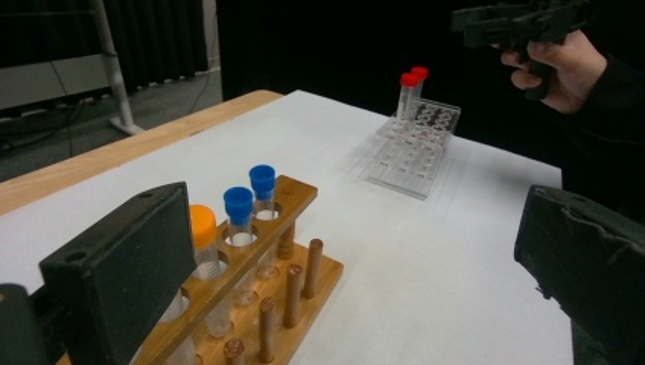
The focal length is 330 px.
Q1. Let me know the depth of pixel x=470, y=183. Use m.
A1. 0.456

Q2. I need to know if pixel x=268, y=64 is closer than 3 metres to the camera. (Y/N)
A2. Y

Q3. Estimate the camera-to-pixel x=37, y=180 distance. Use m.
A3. 0.404

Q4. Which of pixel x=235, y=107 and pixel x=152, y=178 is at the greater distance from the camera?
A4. pixel x=235, y=107

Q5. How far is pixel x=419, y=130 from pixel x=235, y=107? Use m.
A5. 0.380

